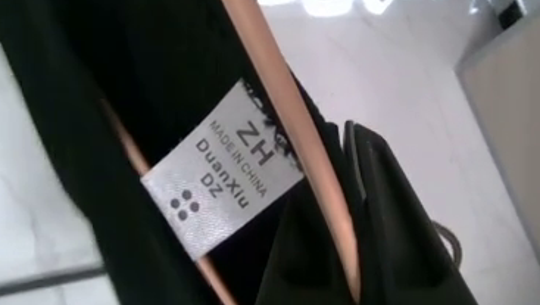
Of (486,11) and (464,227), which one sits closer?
(464,227)

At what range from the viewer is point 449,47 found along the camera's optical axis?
1.500 meters

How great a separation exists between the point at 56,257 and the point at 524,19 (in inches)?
51.19

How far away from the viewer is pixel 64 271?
3.346ft

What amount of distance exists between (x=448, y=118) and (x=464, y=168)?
0.159 meters

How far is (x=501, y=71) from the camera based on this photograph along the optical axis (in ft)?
4.371

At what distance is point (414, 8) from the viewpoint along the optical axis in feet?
4.961

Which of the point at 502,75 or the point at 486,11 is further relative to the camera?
the point at 486,11

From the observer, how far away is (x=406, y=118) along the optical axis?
1362 millimetres

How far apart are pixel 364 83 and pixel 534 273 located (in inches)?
28.28

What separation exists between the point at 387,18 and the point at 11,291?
48.52 inches

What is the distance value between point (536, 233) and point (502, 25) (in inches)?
28.10

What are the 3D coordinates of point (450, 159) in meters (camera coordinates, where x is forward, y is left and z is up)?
(1.348, -0.526, -0.021)

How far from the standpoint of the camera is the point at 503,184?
136.1 cm

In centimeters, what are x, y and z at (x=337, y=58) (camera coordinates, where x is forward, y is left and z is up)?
(137.7, -19.9, 27.5)

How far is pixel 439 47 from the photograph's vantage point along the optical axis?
1489mm

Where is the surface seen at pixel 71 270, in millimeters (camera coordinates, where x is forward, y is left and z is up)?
(1024, 414, -247)

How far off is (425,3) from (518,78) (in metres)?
0.418

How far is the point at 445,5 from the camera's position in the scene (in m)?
1.550

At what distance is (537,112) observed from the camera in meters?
1.245
